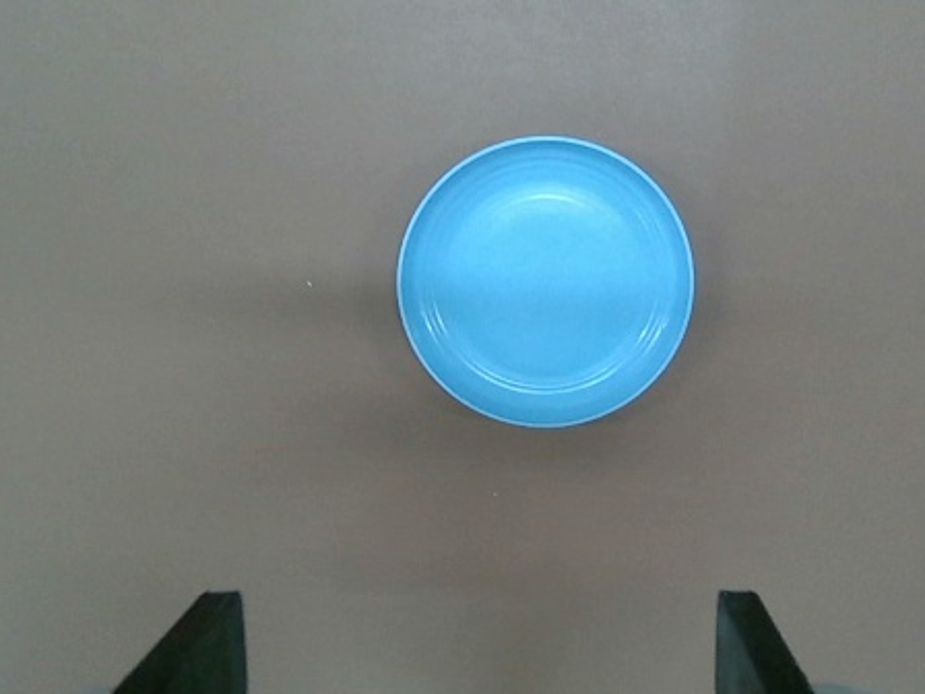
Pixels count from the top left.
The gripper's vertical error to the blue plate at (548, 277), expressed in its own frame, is 5 centimetres up.
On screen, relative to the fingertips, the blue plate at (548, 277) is higher.
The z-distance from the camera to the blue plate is 55 centimetres.
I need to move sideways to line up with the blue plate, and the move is 2 centimetres to the right.
